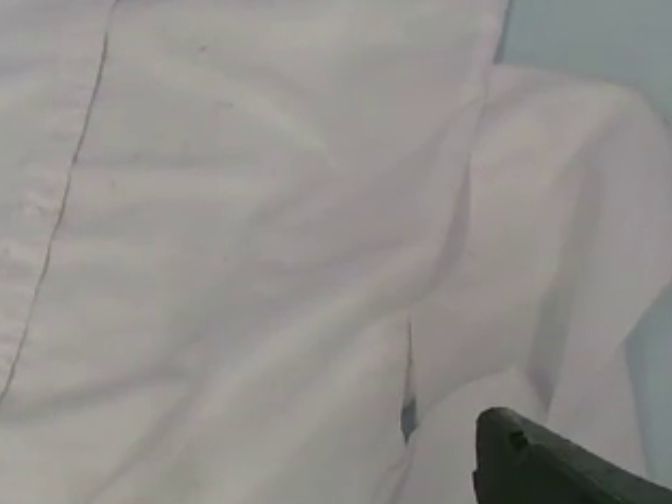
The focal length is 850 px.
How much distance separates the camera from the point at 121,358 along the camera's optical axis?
1.238 ft

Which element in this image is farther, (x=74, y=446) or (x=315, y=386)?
(x=74, y=446)

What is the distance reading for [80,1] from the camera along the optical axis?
0.461 metres

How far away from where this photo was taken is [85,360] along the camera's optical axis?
38.1 centimetres

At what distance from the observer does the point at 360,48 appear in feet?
1.319

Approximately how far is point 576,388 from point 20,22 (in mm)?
358

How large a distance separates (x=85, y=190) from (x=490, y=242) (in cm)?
20.4

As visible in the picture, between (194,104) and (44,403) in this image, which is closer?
(44,403)

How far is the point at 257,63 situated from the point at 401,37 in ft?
0.230

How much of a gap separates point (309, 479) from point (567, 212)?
14.3 centimetres

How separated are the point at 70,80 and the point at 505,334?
264 millimetres

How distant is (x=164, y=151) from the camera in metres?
0.412

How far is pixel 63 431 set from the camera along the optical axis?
37.0 centimetres

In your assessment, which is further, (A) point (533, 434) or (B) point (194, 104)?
(B) point (194, 104)

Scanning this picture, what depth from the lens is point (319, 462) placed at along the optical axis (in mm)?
329

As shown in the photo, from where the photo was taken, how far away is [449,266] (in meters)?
0.331

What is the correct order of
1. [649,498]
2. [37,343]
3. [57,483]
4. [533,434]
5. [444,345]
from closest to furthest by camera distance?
[649,498] < [533,434] < [444,345] < [57,483] < [37,343]

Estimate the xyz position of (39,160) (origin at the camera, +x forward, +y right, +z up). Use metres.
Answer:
(0.429, -0.154, 0.048)

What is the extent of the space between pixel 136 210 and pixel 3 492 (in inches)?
5.80

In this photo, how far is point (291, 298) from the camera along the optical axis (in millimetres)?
356

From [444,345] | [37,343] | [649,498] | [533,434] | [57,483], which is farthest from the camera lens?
[37,343]

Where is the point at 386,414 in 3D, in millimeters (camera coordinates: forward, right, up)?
(329, 19, -64)

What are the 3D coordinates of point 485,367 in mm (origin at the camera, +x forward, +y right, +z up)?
(329, 56, -45)
